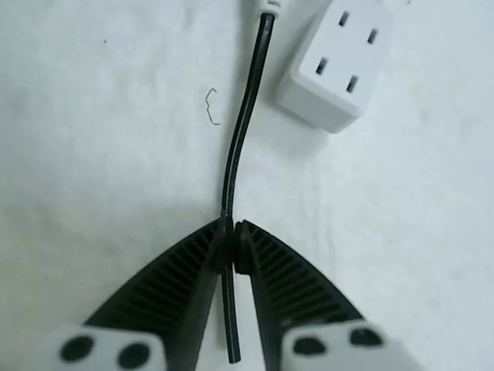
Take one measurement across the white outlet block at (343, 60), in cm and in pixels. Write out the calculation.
Physical span ≈ 2.8 cm
Edge pixels: (303, 39), (377, 78)
Span in pixels = √((377 − 303)² + (78 − 39)²) = 84 px
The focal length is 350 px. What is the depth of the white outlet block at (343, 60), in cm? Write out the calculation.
Distance from the camera = focal length × physical span / span in pixels = 350 × 2.8 / 84 = 11.7 cm
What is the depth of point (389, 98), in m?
0.147
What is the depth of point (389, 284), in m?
0.145
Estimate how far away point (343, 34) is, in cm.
11.7
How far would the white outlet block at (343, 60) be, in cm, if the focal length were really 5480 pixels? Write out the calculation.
Distance from the camera = focal length × physical span / span in pixels = 5480 × 2.8 / 84 = 182.7 cm
